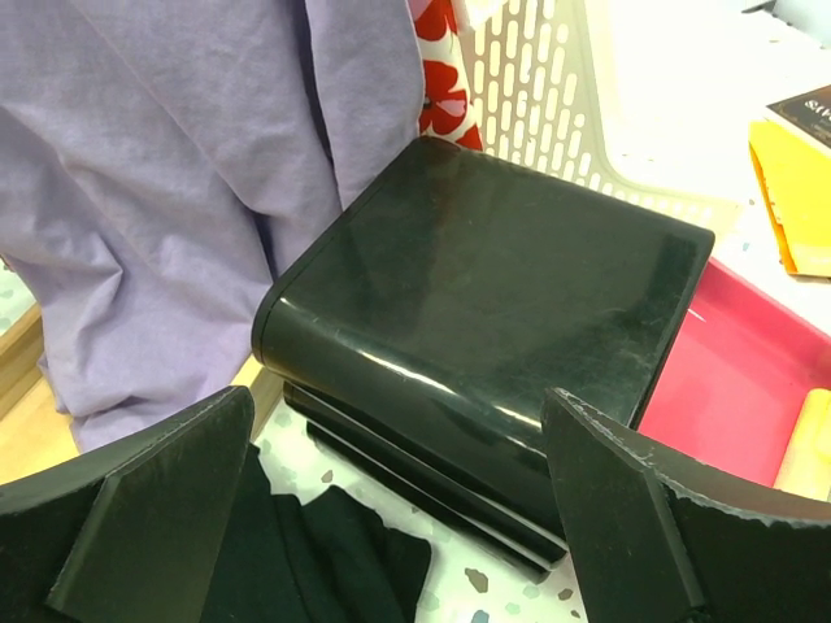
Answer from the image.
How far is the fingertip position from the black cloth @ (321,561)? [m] About 0.203 metres
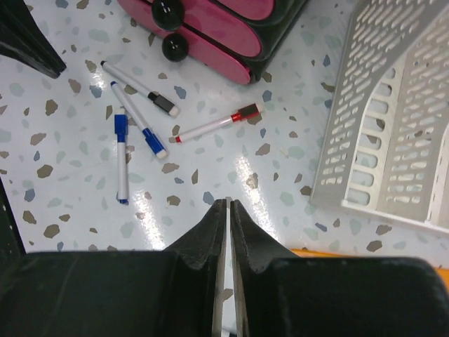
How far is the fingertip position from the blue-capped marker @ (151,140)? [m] About 0.201 metres
